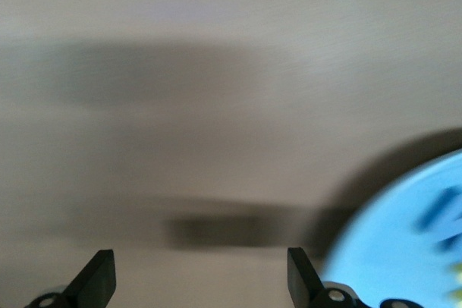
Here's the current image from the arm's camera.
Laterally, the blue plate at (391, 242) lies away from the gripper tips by 11.1 cm right.
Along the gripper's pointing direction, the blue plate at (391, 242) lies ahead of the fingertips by 0.7 cm.
